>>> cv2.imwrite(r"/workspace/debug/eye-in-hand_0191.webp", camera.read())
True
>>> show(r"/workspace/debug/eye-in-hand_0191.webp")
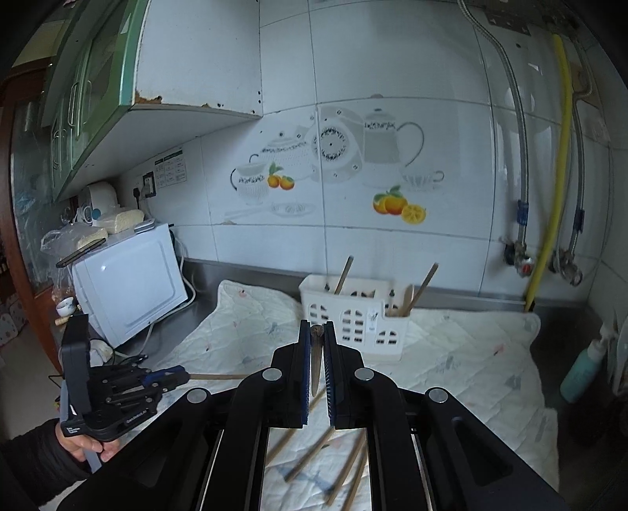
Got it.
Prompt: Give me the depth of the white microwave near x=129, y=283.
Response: 48.6 centimeters

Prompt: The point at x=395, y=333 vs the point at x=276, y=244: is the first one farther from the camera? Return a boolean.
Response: false

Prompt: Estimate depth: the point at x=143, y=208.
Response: 74.0 centimeters

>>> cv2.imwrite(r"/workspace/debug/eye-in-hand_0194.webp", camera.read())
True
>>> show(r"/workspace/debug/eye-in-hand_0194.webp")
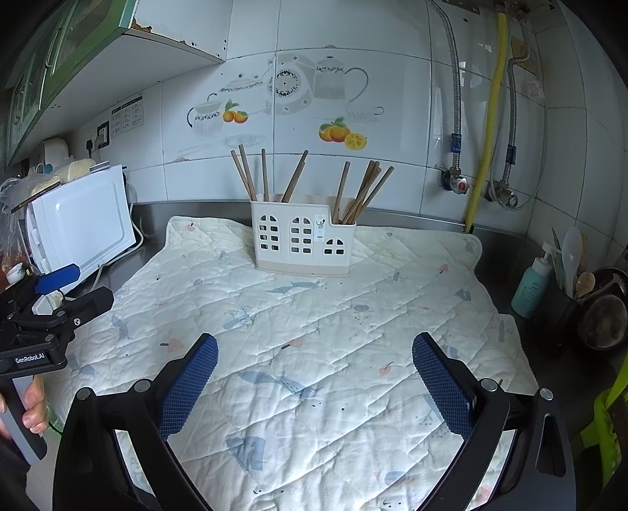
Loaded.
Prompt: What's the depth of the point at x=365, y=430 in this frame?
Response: 20.7 centimeters

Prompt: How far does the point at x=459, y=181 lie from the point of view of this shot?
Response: 37.8 centimeters

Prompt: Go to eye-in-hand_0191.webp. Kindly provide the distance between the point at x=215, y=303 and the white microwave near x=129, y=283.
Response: 27.1 centimeters

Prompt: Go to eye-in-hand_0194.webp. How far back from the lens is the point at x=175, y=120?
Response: 46.6 centimeters

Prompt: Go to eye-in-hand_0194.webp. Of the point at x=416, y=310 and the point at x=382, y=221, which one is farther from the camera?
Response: the point at x=382, y=221

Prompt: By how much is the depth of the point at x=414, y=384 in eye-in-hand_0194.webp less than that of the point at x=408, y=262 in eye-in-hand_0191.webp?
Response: 19.3 centimeters

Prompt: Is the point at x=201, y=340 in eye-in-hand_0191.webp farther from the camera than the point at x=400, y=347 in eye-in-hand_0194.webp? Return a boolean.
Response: true

